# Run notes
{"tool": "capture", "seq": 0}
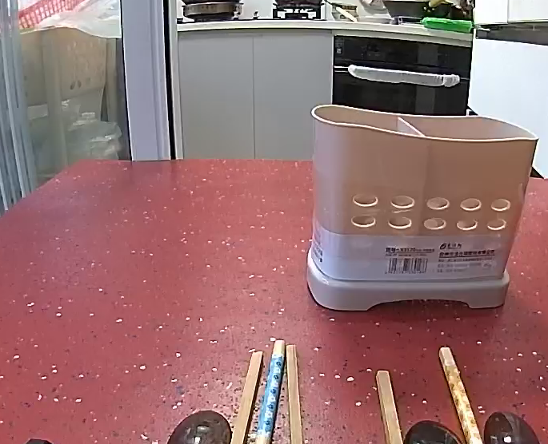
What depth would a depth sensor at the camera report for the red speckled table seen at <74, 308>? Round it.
approx. 13 inches
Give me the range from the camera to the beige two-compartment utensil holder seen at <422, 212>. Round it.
approx. 12 inches
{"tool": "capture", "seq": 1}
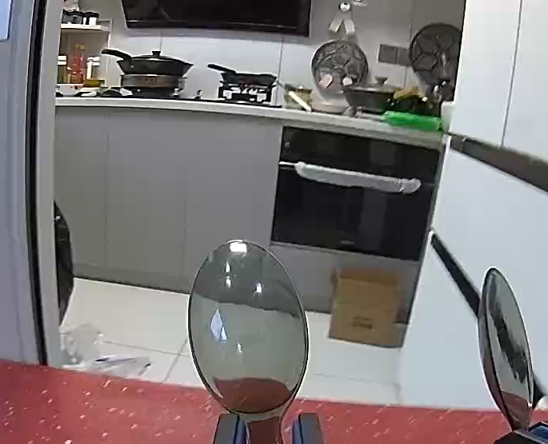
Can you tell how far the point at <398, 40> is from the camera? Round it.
approx. 87 inches
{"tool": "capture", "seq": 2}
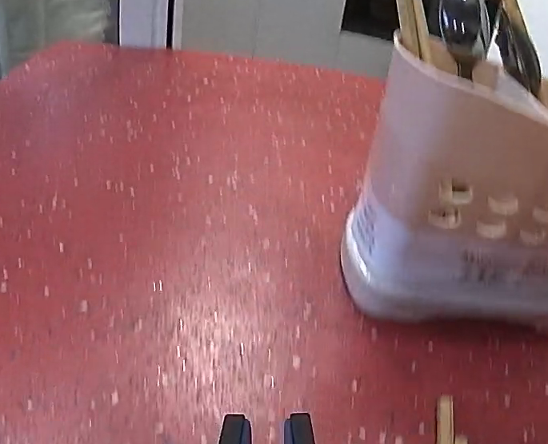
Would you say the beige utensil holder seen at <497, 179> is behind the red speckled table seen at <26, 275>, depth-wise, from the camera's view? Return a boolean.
false
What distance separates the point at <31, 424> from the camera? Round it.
approx. 7 inches
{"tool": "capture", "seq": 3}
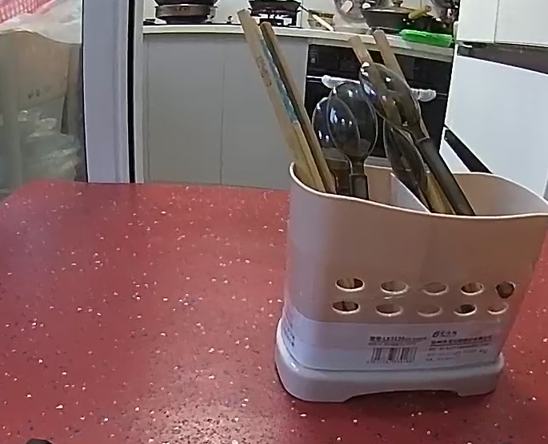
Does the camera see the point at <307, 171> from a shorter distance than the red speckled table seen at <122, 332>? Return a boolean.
true
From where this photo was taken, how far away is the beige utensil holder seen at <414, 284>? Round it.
approx. 10 inches
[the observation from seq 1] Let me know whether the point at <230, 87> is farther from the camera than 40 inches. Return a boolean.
true
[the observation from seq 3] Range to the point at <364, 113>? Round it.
approx. 12 inches
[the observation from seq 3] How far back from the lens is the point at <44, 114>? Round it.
approx. 31 inches
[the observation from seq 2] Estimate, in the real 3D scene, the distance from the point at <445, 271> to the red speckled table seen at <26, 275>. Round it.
approx. 9 inches
